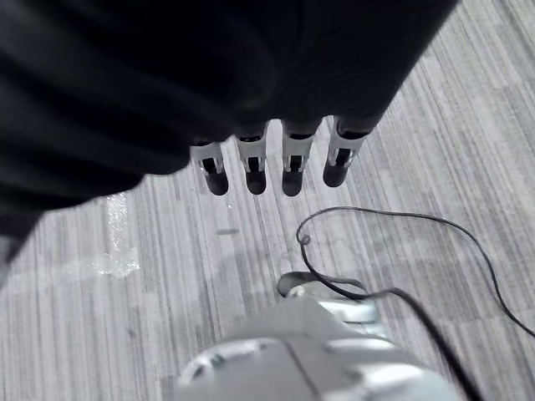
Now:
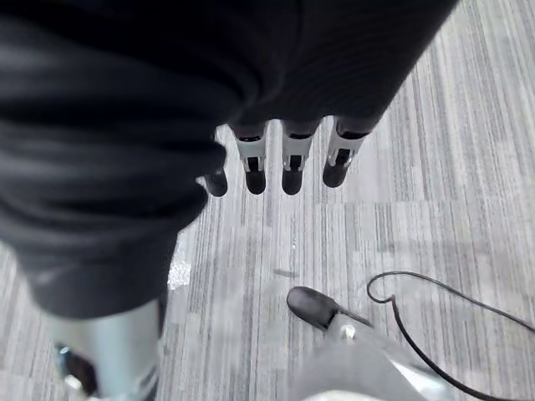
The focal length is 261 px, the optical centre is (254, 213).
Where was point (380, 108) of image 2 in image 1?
on the gripper
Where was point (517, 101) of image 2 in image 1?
hidden
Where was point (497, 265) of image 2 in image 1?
[403, 177]
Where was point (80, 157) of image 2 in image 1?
on the gripper
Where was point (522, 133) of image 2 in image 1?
hidden
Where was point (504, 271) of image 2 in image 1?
[409, 181]
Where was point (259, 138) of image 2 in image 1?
on the gripper
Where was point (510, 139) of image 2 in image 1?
hidden
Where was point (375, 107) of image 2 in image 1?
on the gripper
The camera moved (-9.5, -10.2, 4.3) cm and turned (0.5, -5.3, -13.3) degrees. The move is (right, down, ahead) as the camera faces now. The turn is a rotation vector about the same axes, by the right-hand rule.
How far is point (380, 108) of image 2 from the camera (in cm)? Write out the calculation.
In image 1: it moves with the camera, so can't triangulate
Estimated depth: about 9.2 cm
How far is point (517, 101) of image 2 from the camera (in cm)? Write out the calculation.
In image 1: hidden, so can't triangulate
Estimated depth: about 63.3 cm
